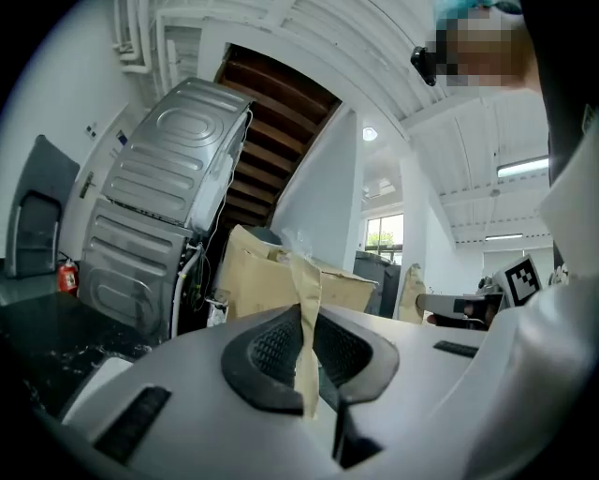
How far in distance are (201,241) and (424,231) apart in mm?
1803

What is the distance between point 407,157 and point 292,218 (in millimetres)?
1663

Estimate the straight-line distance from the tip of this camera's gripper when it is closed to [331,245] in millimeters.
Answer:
849

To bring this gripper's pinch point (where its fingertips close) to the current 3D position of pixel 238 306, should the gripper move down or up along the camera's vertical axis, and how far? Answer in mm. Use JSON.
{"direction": "down", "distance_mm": 126}

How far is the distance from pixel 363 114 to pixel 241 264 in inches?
66.94

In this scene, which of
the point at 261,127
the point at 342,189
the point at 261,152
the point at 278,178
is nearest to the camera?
the point at 342,189

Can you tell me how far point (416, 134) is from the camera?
49.46 inches

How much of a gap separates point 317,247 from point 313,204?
1.565 feet

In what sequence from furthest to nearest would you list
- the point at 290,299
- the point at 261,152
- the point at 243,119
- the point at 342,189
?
the point at 261,152 > the point at 342,189 > the point at 243,119 > the point at 290,299

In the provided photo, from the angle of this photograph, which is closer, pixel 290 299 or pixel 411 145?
pixel 290 299

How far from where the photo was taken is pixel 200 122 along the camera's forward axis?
47.8cm

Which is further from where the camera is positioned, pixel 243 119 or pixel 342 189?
pixel 342 189

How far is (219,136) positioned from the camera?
1.758 ft

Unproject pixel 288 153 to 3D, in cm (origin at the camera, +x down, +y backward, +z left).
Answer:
(-102.6, -155.9, 14.8)

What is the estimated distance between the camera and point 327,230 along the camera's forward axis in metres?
1.029

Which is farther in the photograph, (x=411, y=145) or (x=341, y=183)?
(x=411, y=145)

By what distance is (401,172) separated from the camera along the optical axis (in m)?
1.437

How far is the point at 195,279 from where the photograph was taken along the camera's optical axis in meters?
0.705

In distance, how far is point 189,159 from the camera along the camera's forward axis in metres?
0.470

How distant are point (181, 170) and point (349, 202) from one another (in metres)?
0.944

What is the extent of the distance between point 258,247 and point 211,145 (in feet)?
1.959

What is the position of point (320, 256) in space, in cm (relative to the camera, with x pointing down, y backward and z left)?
(13.2, -100.1, -14.1)

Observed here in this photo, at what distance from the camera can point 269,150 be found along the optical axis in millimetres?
1532

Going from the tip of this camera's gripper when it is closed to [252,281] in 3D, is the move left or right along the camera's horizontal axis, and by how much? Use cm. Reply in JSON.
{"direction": "left", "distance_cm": 13.3}

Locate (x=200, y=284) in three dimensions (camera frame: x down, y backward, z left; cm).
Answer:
(30.0, -77.6, 64.5)

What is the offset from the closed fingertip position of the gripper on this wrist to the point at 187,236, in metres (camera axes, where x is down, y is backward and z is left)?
(-0.058, -0.366, 0.460)

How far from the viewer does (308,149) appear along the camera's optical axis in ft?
4.909
